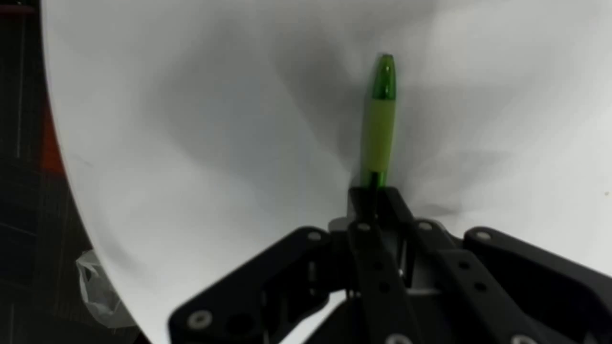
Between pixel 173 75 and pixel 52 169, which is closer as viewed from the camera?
pixel 173 75

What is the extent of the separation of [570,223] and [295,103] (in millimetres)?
146

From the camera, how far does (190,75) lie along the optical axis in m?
0.147

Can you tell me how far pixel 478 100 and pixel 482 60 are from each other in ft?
0.054

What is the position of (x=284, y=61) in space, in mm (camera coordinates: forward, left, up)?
(144, 10, 46)

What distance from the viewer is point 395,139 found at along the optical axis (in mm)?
157

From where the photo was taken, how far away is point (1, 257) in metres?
1.106

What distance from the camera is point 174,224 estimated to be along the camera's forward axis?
0.179 metres

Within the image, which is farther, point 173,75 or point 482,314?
point 173,75

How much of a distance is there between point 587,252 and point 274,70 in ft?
0.589

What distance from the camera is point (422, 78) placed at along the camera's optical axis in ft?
0.476

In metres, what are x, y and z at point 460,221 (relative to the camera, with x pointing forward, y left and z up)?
(0.174, -0.075, -0.024)

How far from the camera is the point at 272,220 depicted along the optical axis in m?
0.177

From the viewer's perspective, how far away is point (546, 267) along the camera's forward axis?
0.336ft

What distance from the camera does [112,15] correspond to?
138mm

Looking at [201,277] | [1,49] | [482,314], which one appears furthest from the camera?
[1,49]

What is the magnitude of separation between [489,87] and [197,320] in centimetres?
13.9

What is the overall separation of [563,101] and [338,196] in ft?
0.341

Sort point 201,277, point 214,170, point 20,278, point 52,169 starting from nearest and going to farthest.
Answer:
1. point 214,170
2. point 201,277
3. point 52,169
4. point 20,278

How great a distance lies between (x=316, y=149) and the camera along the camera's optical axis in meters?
0.160

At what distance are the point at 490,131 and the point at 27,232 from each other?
1320mm

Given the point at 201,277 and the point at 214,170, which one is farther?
the point at 201,277

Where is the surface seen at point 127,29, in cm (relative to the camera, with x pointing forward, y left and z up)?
(14.0, 7.2, 5.7)
